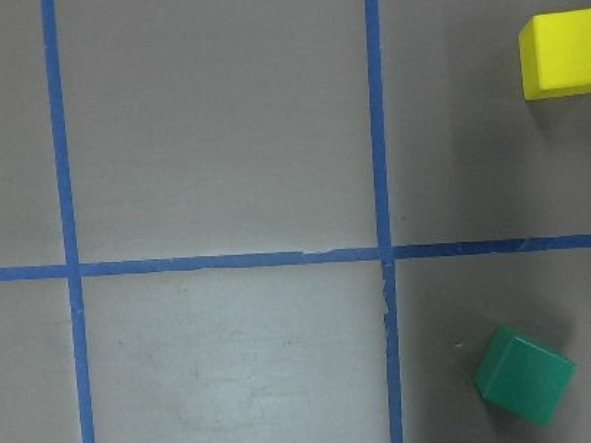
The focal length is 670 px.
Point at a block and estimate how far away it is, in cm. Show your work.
Pixel: (565, 49)
Edge pixels: (560, 11), (571, 95)
Size in the image = sqrt((571 - 560)^2 + (95 - 11)^2) = 85 px
Physical size: about 5.5 cm
Distance from the camera = focal length * physical size / size in the image = 670 * 5.5 / 85 = 43.4 cm
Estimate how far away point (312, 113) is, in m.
0.500
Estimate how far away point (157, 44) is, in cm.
49.7
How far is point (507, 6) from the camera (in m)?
0.491
